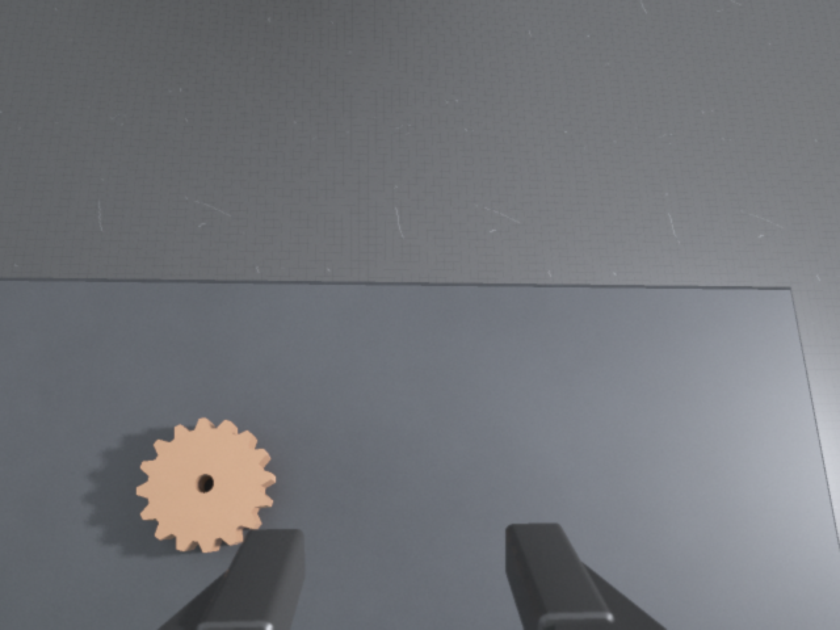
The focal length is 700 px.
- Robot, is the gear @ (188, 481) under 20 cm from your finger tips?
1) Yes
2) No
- 1)
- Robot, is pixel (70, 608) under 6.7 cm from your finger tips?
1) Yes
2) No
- 2)
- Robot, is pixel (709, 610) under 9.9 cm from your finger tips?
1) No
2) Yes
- 1)
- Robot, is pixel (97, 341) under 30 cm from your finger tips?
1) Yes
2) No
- 1)
